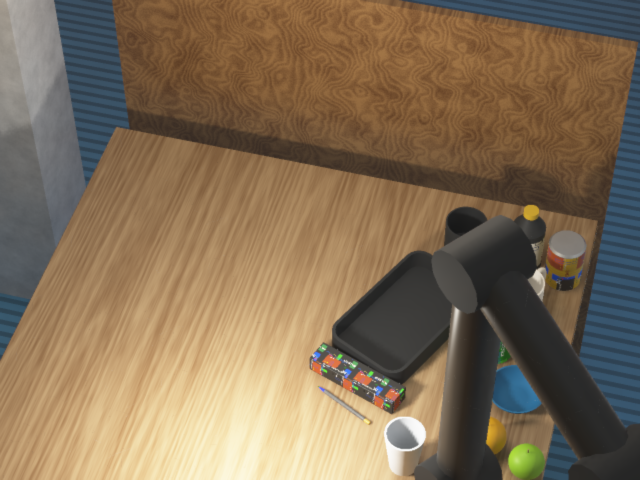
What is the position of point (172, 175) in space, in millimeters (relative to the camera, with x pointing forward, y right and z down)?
(3526, -317, -139)

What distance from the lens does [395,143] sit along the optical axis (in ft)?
11.660

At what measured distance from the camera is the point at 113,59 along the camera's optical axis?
196.36 inches

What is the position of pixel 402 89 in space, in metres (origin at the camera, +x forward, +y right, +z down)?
(3.427, 0.172, -0.315)

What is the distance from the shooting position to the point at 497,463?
9.201ft

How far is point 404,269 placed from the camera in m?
3.327

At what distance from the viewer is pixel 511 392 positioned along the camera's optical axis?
3.142 metres

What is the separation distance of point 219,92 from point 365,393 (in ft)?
2.716

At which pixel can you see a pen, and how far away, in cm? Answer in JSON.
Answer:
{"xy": [346, 406], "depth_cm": 312.0}

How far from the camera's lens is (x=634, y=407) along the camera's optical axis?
4137mm

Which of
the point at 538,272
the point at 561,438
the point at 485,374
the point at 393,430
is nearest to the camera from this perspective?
the point at 485,374

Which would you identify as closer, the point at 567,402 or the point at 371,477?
the point at 567,402

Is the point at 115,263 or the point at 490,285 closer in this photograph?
the point at 490,285

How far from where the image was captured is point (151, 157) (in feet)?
11.683

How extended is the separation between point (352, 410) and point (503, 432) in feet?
0.962

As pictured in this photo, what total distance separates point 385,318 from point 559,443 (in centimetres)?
99.2

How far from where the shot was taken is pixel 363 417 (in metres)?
3.103

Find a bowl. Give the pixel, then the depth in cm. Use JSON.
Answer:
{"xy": [514, 391], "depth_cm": 314.4}

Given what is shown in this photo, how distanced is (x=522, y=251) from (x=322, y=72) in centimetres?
119.2
